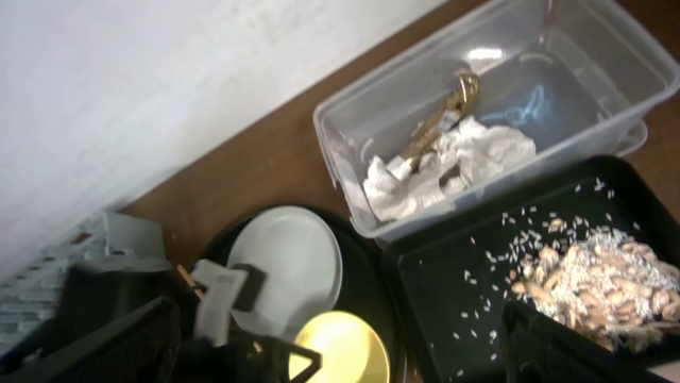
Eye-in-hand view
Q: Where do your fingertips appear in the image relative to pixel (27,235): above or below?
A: below
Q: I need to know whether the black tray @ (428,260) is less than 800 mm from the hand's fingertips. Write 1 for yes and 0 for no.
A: 1
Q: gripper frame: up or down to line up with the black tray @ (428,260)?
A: down
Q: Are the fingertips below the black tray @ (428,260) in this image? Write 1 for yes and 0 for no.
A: 1
